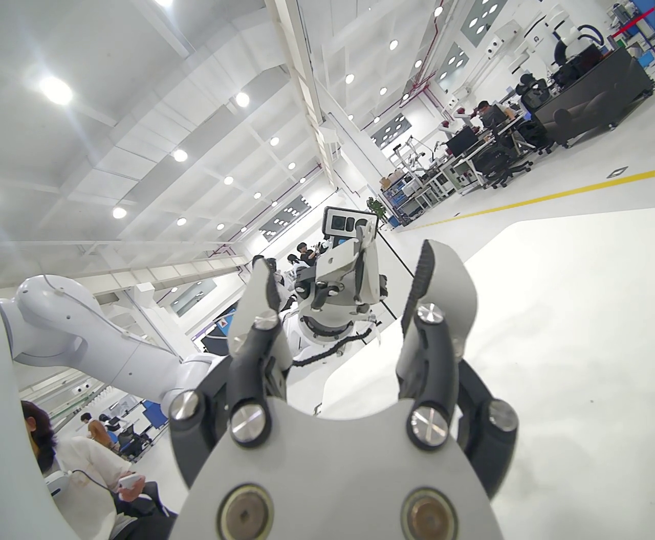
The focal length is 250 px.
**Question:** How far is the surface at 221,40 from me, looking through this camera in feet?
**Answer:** Maybe 9.2 feet.

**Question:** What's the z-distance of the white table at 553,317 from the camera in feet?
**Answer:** It's 0.9 feet away.

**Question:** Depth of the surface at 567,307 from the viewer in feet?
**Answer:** It's roughly 0.9 feet from the lens.

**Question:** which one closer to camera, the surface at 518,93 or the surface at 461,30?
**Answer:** It's the surface at 518,93.

